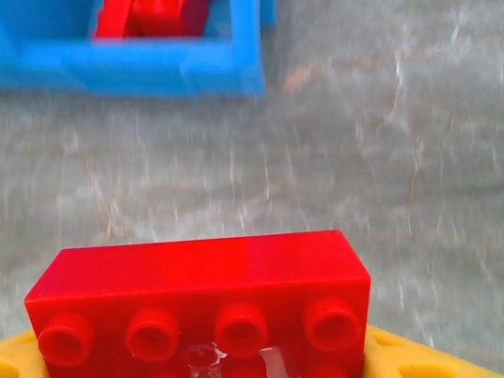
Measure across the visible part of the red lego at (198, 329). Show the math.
Actual span ~ 6.1 cm
Opposite edges: (39, 339), (365, 319)
Span in the image = sqrt((365 - 39)**2 + (339 - 319)**2) = 327 px
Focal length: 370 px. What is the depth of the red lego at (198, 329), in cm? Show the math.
Depth = focal length * actual span / span in the image = 370 * 6.1 / 327 = 6.9 cm
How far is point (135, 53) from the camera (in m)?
0.194
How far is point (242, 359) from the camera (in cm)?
7.3
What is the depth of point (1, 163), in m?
0.271
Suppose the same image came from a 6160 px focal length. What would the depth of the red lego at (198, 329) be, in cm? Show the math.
Depth = focal length * actual span / span in the image = 6160 * 6.1 / 327 = 114.9 cm
